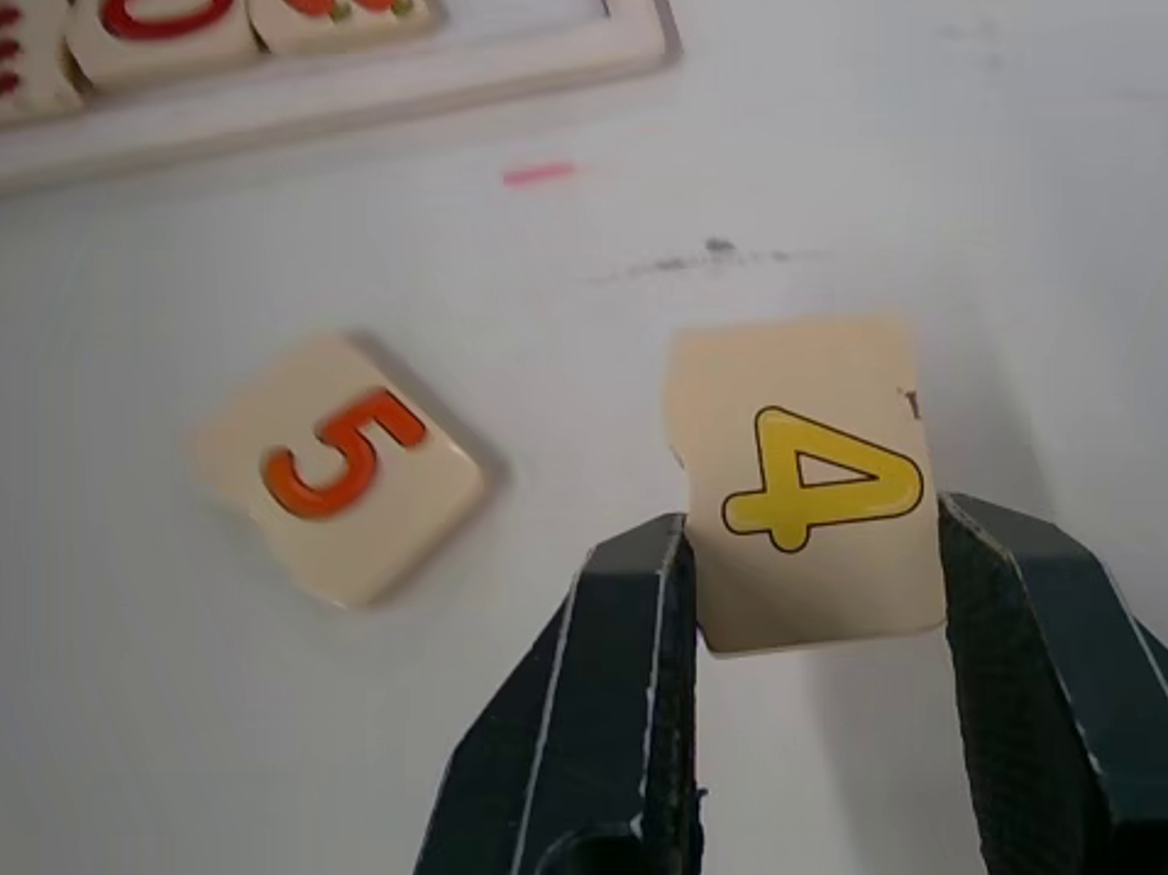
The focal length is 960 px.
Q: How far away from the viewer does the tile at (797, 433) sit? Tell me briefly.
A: In this image, the depth of the tile at (797, 433) is roughly 10.2 centimetres.
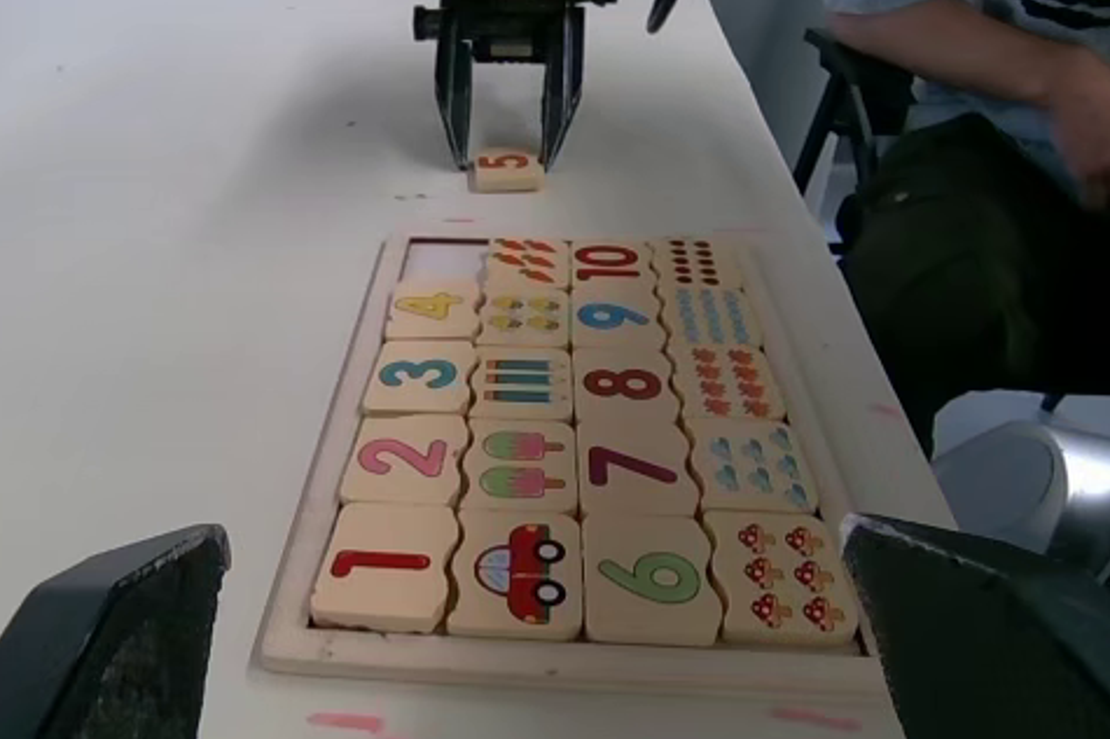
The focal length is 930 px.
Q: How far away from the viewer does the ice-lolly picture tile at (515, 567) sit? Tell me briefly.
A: In this image, the depth of the ice-lolly picture tile at (515, 567) is roughly 20.2 centimetres.
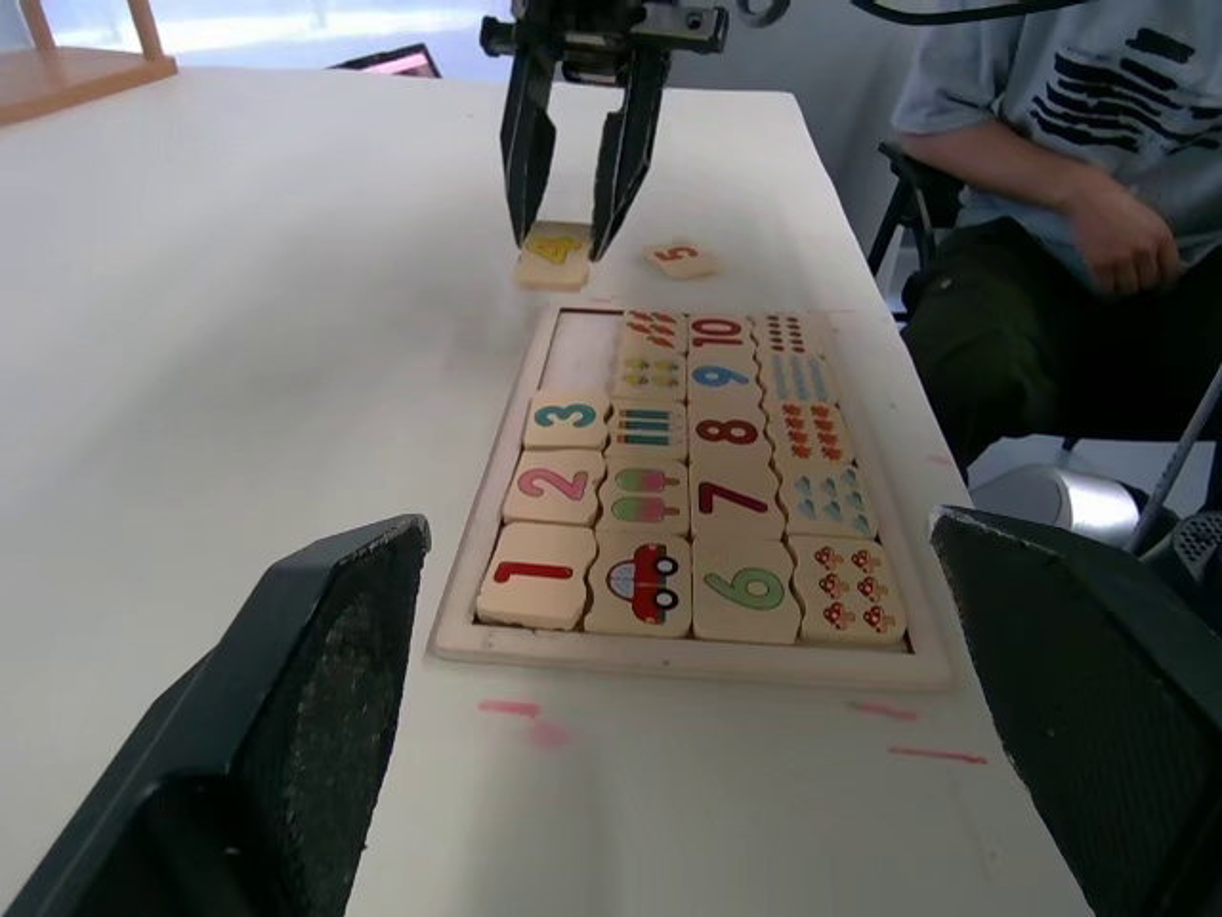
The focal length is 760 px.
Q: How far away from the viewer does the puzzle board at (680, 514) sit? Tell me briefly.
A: In this image, the depth of the puzzle board at (680, 514) is roughly 22.9 centimetres.
